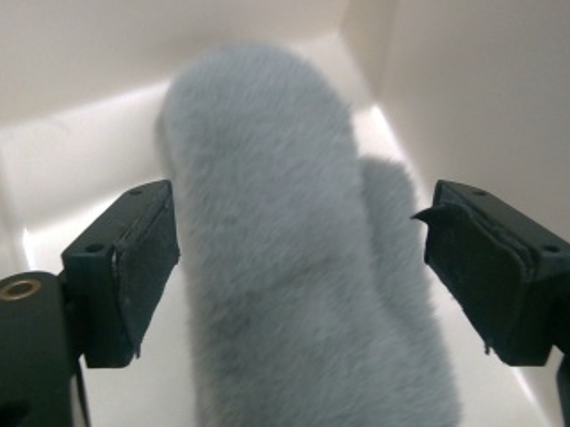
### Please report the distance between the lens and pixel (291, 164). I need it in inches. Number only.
7.7

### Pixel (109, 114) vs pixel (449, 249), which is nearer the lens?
pixel (449, 249)

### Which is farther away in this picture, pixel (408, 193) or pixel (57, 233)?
pixel (408, 193)

